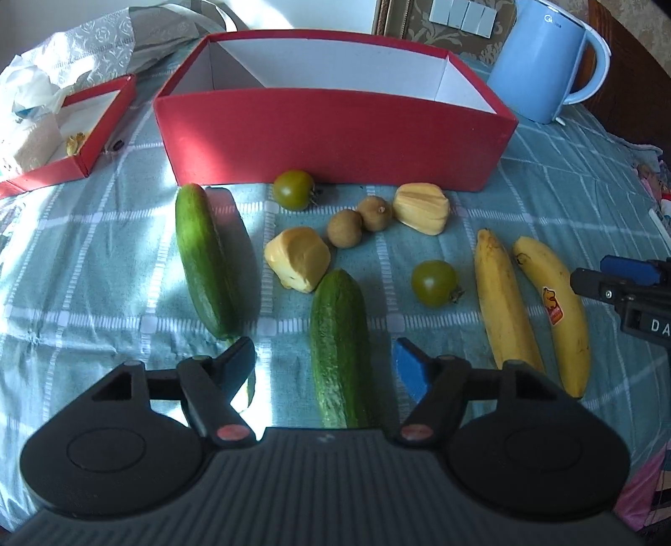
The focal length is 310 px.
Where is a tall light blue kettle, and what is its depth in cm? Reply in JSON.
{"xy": [534, 71], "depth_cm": 36.7}
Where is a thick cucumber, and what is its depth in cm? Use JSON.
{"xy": [339, 329], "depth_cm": 18.1}
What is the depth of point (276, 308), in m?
0.217
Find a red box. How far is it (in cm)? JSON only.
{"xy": [257, 105], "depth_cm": 20.2}
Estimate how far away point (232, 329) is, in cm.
19.2
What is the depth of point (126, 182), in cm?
26.8
